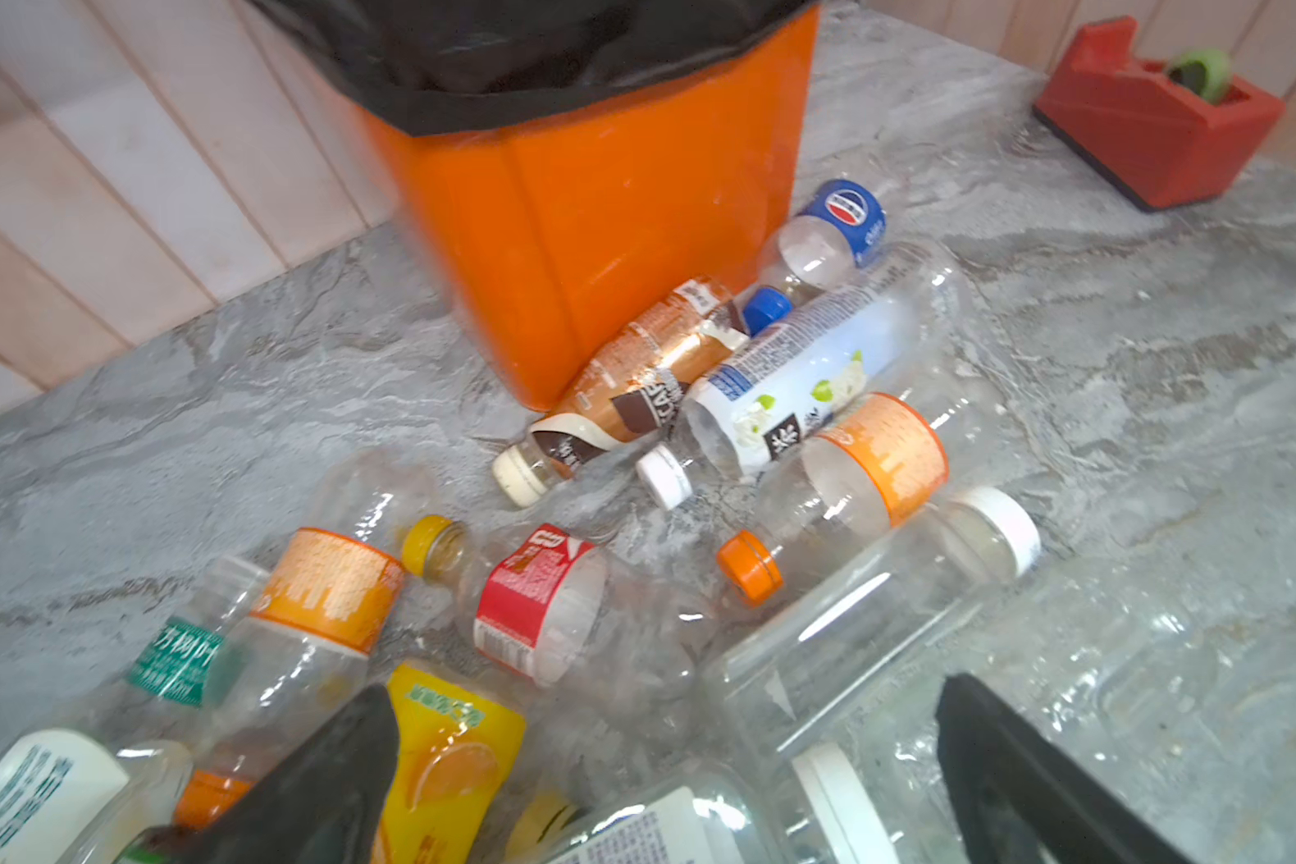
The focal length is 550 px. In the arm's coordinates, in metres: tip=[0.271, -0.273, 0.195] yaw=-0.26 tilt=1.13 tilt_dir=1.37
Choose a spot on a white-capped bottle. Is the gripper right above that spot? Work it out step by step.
White-capped bottle: at (643, 834)
Going straight down, the gripper lands at: (700, 784)
Offset right in the image ≈ -0.019 m
Offset up in the image ≈ -0.011 m
Image right, in the arm's axes = (cos(yaw), sin(yaw)) = (cos(-0.26), sin(-0.26)) = (0.966, -0.257)
Image up, in the arm's axes = (-sin(yaw), cos(yaw)) = (0.257, 0.966)
Move = offset right · image right + offset up · image up = -0.019 · (0.966, -0.257) + (-0.011) · (0.257, 0.966) = (-0.021, -0.006) m
Target = tip + move = (0.271, -0.273) + (-0.021, -0.006) = (0.250, -0.279) m
Distance to move = √((-0.021)² + (-0.006)²) = 0.022 m
Lined up (within 0.02 m)? 0.022 ≥ 0.02, so no
